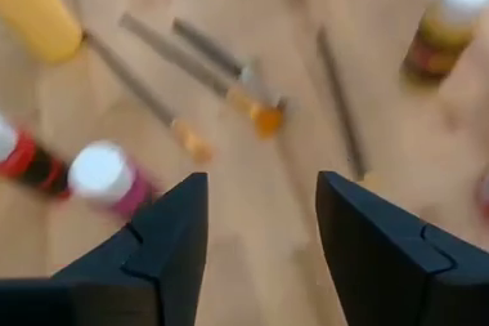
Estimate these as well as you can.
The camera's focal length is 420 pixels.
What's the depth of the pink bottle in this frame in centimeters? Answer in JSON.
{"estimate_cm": 21.0}

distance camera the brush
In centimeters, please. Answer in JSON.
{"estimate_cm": 34.6}

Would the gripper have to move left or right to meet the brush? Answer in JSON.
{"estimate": "left"}

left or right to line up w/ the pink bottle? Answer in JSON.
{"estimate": "left"}

